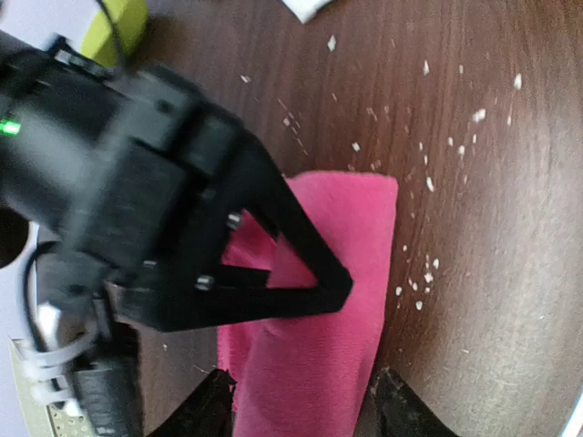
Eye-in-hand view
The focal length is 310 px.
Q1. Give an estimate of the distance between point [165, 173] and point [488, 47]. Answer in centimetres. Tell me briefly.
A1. approx 17.7 centimetres

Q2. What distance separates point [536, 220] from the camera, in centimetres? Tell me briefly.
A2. 12.0 centimetres.

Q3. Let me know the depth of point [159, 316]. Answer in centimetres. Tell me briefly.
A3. The depth is 7.9 centimetres.

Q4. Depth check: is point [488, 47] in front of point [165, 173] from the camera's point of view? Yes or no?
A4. No

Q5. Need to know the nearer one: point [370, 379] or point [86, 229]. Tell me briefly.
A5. Point [86, 229] is closer.

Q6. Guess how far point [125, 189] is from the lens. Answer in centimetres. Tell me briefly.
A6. I'd say 6.3 centimetres.

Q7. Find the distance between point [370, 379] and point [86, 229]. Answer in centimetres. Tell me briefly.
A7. It comes to 15.4 centimetres.

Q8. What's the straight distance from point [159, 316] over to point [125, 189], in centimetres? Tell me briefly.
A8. Somewhere around 3.8 centimetres.

